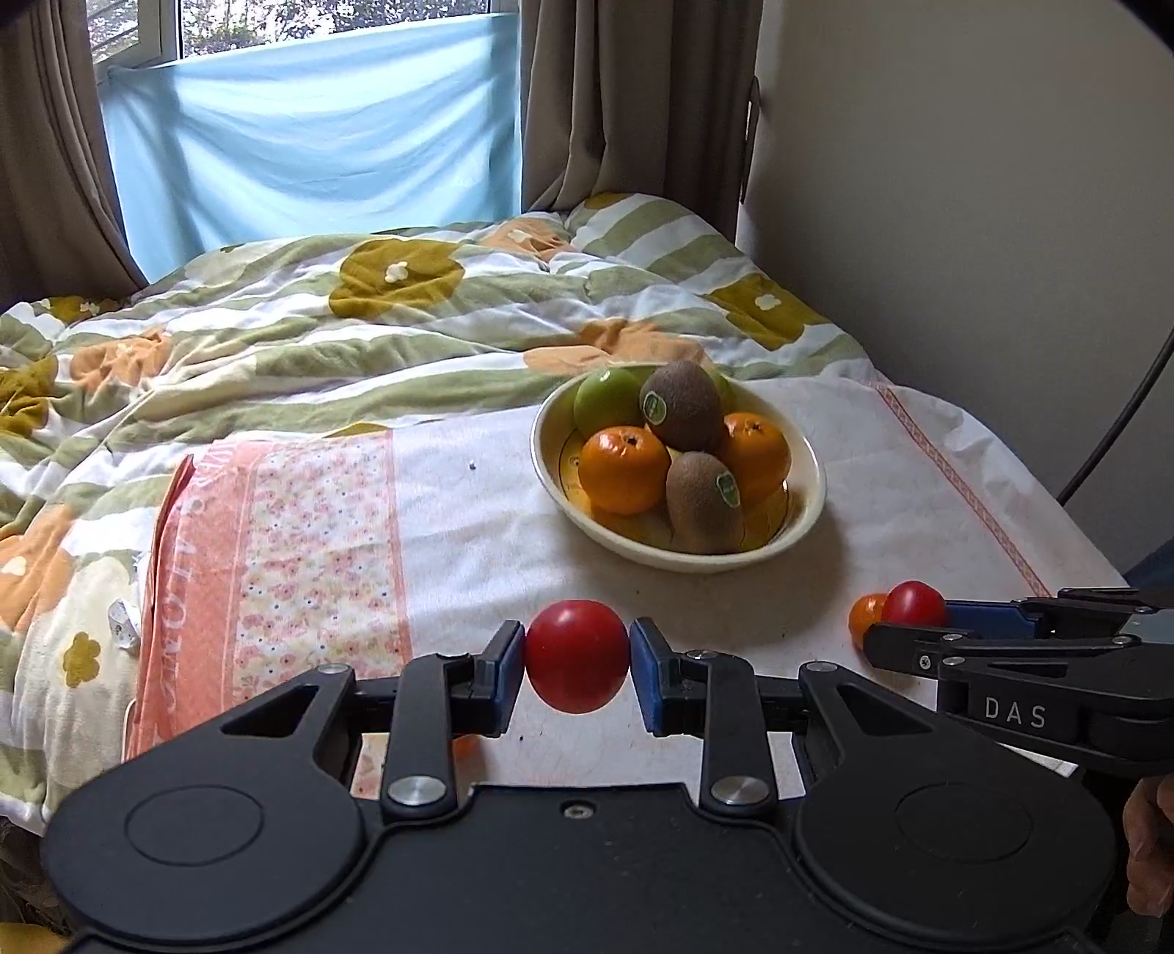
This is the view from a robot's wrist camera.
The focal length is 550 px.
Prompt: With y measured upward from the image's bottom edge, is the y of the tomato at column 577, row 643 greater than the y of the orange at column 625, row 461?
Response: no

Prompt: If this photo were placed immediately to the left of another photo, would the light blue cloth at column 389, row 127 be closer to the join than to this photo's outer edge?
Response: no

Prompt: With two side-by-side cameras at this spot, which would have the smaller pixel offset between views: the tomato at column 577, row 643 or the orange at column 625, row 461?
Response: the orange

